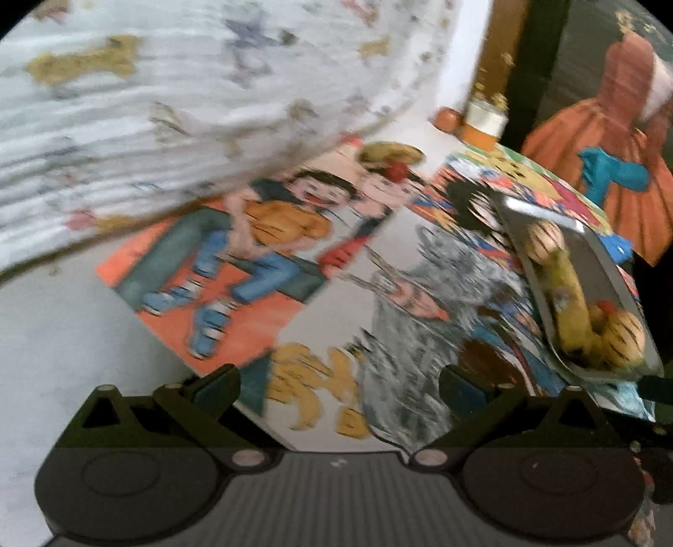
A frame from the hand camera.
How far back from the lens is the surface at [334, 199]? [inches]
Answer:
12.5
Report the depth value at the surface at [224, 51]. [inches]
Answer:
6.4
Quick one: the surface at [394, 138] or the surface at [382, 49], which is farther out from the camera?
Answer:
surface at [394, 138]
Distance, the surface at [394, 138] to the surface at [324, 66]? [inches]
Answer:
10.9
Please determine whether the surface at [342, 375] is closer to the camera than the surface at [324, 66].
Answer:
Yep.
